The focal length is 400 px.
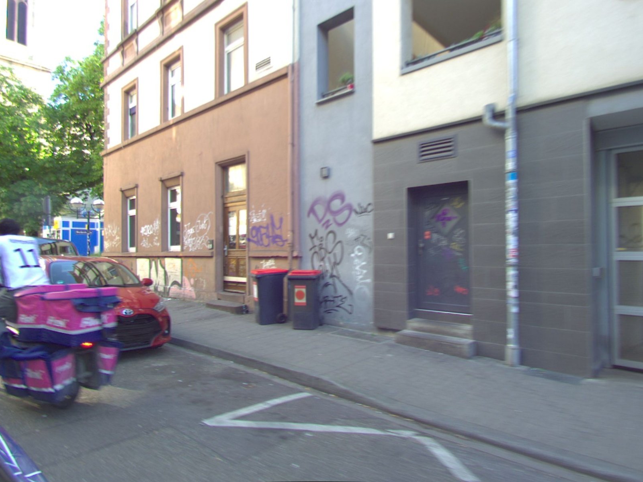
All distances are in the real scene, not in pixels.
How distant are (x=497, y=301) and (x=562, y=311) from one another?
2.57 ft

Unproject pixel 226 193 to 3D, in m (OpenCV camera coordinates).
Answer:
(-2.42, -1.17, 10.12)

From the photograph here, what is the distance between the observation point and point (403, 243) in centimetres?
656

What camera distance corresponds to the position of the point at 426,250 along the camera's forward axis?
664 cm

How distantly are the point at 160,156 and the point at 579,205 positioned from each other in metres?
11.0

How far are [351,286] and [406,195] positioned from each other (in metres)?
1.90

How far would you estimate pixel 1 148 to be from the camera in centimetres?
2385

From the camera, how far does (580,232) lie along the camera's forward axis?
193 inches

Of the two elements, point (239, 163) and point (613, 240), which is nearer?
point (613, 240)

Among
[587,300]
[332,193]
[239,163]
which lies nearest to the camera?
[587,300]

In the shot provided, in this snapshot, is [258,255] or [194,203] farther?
[194,203]

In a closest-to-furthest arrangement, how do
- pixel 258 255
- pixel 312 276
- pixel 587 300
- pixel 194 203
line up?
pixel 587 300
pixel 312 276
pixel 258 255
pixel 194 203

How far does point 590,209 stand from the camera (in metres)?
4.81

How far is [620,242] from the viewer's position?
5.32m

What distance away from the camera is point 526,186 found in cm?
532

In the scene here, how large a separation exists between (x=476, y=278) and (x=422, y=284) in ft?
3.36

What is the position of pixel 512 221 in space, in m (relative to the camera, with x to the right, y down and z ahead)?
(2.58, -0.26, 5.45)

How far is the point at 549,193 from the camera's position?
512cm

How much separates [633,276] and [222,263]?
26.9 ft

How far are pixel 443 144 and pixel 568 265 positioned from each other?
2.36m

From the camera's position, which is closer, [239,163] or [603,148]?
[603,148]

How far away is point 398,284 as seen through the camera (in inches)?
259

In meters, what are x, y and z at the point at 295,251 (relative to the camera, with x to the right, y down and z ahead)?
(-0.53, 0.20, 8.12)
